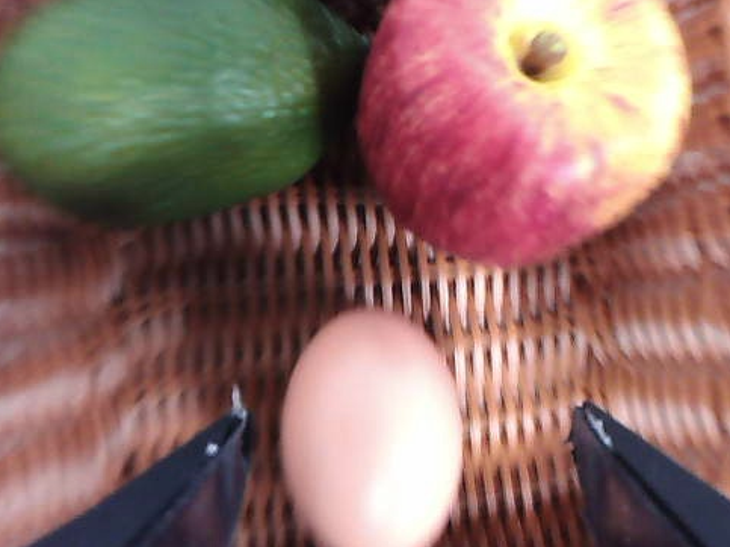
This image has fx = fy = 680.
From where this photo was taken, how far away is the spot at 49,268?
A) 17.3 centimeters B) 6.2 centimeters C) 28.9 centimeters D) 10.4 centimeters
A) 17.3 centimeters
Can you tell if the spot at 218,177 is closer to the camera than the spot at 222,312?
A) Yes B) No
A) Yes
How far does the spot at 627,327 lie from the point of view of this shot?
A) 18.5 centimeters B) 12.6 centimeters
A) 18.5 centimeters
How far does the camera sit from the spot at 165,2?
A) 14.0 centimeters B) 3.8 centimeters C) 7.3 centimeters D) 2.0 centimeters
A) 14.0 centimeters
